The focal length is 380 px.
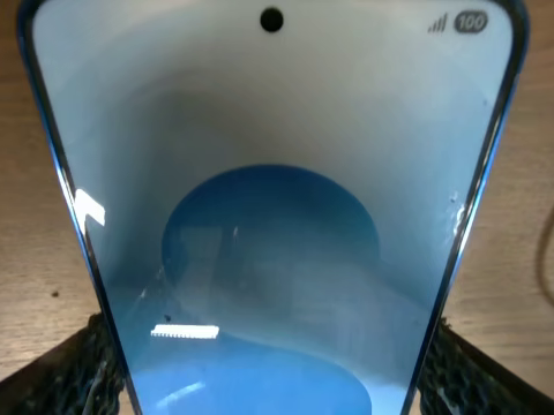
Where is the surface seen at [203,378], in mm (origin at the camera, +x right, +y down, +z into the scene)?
(-18, 42, 91)

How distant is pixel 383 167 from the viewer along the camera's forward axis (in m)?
0.066

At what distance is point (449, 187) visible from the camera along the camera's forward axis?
0.068 metres

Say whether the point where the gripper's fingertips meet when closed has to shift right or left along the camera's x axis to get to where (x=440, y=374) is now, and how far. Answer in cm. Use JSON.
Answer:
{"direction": "right", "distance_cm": 3.7}

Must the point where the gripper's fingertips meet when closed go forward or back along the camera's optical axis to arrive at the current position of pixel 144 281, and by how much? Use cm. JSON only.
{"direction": "back", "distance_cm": 1.8}

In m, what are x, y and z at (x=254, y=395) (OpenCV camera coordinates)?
(-0.006, 0.048, 0.094)

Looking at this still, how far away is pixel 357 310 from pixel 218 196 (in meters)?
0.039

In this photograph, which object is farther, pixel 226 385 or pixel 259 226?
pixel 226 385

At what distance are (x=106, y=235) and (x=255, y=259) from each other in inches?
1.14

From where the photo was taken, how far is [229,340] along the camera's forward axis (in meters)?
0.085

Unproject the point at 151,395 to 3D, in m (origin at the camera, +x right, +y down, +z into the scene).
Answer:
(-0.032, 0.048, 0.094)

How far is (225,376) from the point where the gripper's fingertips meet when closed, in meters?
0.015

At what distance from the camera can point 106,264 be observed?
75 mm

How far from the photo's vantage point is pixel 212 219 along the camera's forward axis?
0.232 feet

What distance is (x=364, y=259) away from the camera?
0.075 m

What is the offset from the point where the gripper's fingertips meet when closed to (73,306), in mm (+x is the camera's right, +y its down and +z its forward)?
(-108, 19, 104)

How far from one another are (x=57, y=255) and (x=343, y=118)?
0.180 m

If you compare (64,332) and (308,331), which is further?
(64,332)

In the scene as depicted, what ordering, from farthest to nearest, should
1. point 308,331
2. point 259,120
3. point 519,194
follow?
point 519,194, point 308,331, point 259,120

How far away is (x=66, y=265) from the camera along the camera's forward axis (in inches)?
7.51

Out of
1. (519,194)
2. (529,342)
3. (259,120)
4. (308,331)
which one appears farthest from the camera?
(529,342)

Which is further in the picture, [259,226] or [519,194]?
[519,194]

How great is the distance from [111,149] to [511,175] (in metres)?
0.189

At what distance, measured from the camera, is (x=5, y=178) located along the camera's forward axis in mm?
174

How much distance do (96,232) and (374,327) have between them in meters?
0.062

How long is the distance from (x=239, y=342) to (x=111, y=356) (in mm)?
30

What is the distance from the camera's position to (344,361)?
0.088m
